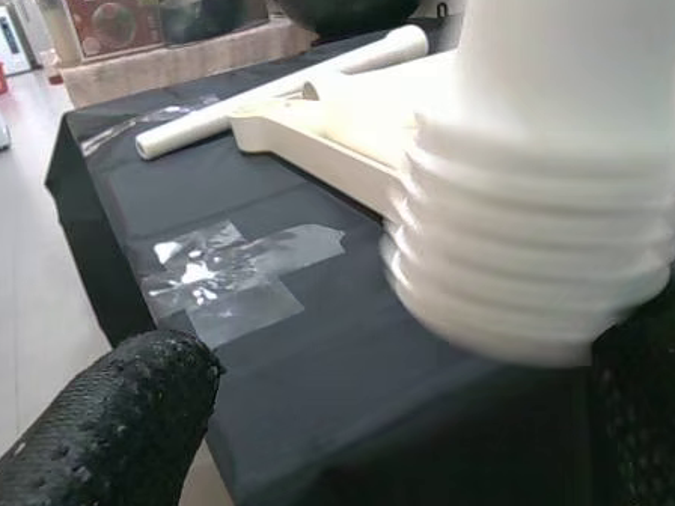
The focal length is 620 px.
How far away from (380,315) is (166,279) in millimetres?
148

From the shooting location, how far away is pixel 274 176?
515mm

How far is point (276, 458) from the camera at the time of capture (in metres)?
0.23

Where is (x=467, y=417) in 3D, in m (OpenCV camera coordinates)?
(0.053, 0.067, 0.241)

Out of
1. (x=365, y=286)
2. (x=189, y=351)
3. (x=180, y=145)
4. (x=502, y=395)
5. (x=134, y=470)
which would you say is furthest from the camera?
(x=180, y=145)

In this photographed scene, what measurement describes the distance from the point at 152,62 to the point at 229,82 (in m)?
0.59

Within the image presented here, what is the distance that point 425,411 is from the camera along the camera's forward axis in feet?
0.80

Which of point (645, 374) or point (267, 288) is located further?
point (267, 288)

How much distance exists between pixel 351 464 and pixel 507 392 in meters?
0.07

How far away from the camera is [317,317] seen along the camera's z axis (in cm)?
31.4

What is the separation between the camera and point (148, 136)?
0.61 metres

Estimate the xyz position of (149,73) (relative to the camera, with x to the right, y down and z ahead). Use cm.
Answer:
(-41.4, -39.6, 138.0)

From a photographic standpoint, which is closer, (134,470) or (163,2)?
(134,470)

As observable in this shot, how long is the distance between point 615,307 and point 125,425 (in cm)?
6.7

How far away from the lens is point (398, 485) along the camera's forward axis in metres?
0.23

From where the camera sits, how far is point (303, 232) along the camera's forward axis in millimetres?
405

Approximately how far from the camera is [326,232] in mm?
400

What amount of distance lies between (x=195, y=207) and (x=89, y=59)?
1.05 meters

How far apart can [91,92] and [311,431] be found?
4.213 ft

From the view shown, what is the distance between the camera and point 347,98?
0.54 meters

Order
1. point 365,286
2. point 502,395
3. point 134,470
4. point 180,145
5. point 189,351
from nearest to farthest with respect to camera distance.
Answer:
point 134,470
point 189,351
point 502,395
point 365,286
point 180,145

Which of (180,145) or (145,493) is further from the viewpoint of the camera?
(180,145)

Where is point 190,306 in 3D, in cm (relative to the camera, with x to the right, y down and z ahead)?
(-8.3, 3.0, 34.6)
